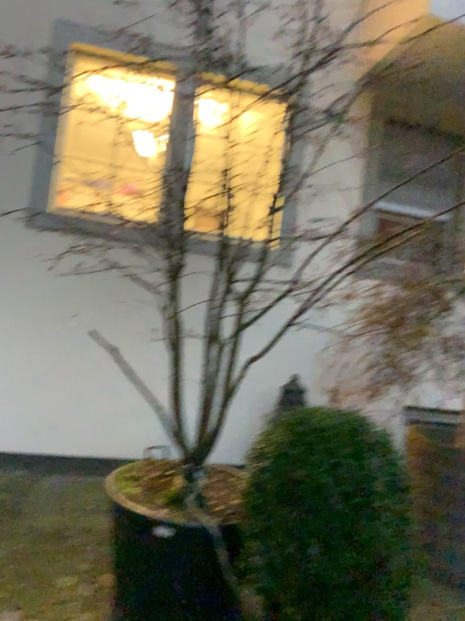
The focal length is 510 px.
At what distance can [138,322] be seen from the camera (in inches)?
154

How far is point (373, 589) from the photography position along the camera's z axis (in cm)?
158

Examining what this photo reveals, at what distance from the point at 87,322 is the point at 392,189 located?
2.53 m

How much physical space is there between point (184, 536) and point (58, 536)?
3.32ft

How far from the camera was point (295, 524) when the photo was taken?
162cm

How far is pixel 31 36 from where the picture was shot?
373cm

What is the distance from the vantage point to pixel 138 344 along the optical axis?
3.92m

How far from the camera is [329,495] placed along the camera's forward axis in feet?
5.26

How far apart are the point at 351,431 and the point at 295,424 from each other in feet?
0.61

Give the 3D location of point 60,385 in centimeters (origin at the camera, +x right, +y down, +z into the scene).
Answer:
(-124, 60, 374)

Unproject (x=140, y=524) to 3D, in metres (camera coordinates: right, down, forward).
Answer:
(-0.37, 0.90, 2.11)

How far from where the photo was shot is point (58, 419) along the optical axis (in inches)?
147

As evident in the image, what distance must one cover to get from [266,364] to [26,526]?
6.23 feet

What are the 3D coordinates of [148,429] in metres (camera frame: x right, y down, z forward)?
(-0.64, 0.95, 3.89)

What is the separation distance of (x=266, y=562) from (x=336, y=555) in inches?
9.3

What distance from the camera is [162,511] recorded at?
2.08m

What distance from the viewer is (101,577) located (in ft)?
7.66

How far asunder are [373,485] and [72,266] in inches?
109
